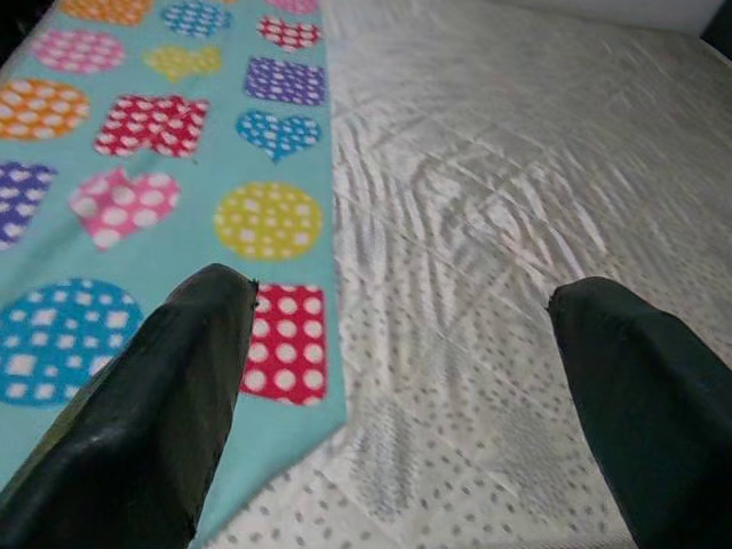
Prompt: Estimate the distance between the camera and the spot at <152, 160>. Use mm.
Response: 606

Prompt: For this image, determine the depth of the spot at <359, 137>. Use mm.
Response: 737

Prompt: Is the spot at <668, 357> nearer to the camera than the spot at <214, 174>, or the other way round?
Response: spot at <668, 357>

